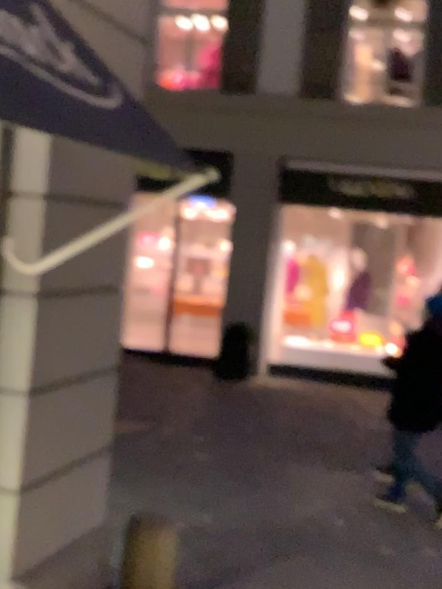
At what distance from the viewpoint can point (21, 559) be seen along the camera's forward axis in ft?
14.4

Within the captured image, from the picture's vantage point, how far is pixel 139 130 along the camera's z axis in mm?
3158

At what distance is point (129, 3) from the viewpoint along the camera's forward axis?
178 inches

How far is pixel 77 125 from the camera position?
2754 mm

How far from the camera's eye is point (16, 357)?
4.15 m

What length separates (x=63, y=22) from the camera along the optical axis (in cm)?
382

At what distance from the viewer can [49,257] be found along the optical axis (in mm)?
4300
